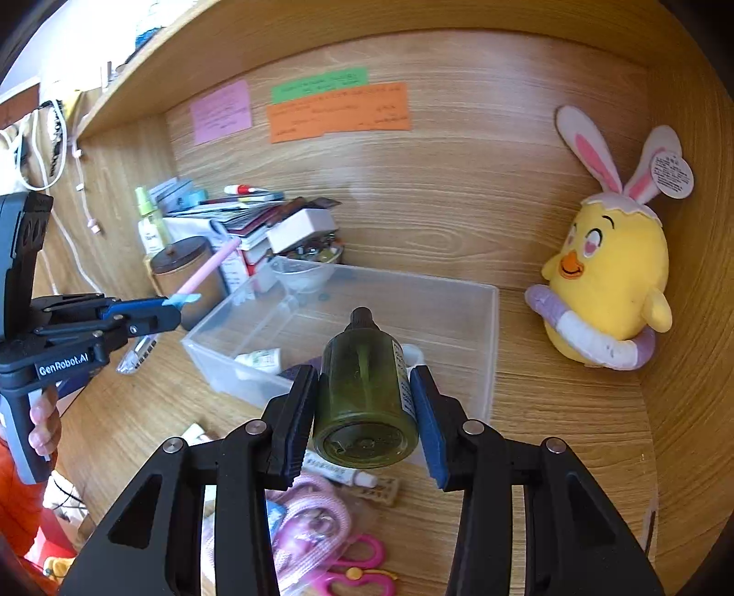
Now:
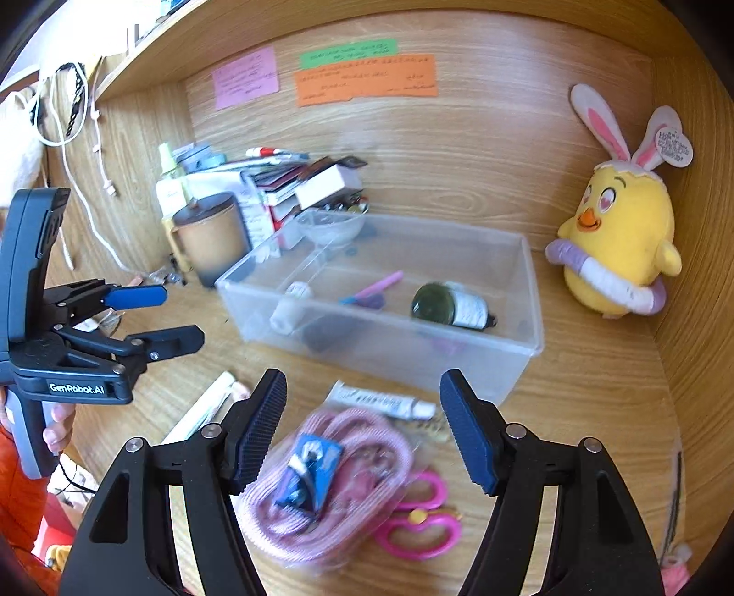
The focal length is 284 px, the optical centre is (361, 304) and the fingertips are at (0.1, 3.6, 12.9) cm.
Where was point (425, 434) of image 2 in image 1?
[368, 499]
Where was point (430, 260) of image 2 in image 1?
[399, 310]
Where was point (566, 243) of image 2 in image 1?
[544, 293]
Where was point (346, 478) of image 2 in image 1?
[288, 536]
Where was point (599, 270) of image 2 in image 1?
[578, 325]
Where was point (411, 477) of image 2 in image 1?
[350, 539]
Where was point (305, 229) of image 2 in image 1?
[277, 274]
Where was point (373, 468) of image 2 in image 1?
[313, 530]
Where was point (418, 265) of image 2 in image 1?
[387, 315]
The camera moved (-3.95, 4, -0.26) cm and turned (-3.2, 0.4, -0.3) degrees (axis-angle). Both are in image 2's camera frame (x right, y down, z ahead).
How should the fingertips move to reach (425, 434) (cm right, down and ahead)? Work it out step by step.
Match in image 1: (368, 499)
Lens distortion: too large to triangulate
Depth ≈ 17.8 cm
Right of the camera ≈ 4.5 cm
Down from the camera ≈ 9.0 cm
From the fingertips = (right, down, depth) - fingertips = (4.5, 9.0, 17.8) - (0.1, 3.6, 12.9) = (4.4, 5.4, 4.9) cm
Would closing now pinch that exact spot? no
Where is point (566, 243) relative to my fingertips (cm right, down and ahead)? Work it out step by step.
Match in image 1: (544, 293)
Lens distortion: too large to triangulate
Depth ≈ 23.3 cm
Right of the camera ≈ 21.2 cm
Down from the camera ≈ -6.3 cm
From the fingertips = (right, down, depth) - fingertips = (21.2, -6.3, 23.3) - (0.1, 3.6, 12.9) = (21.1, -9.9, 10.4) cm
Would closing now pinch that exact spot? no
